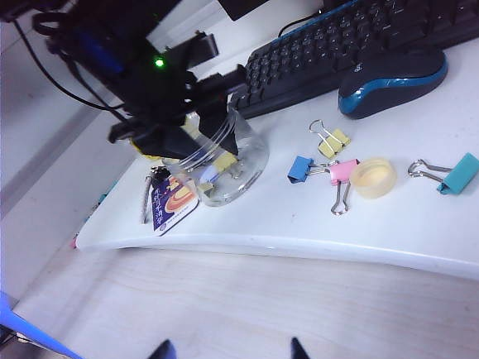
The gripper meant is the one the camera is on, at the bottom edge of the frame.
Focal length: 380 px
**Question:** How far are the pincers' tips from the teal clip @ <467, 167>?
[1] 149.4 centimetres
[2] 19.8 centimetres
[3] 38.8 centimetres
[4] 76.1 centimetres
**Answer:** 2

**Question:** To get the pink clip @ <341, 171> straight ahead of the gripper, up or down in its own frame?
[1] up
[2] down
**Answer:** 2

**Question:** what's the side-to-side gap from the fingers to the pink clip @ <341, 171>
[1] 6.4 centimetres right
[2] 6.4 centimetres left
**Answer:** 1

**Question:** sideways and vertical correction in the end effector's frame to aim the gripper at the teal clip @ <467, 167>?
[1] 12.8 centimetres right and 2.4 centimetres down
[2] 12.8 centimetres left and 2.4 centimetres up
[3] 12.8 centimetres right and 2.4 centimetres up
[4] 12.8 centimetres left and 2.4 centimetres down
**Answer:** 1

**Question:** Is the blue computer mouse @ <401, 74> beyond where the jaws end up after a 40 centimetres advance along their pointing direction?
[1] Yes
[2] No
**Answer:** 2

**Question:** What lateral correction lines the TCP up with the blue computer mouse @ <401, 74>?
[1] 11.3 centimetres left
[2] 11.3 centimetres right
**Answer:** 2

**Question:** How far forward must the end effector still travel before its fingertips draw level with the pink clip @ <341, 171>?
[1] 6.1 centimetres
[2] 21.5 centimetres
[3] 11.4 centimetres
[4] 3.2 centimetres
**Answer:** 2

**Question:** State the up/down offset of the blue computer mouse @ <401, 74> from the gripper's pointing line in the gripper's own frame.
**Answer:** 0.4 centimetres up

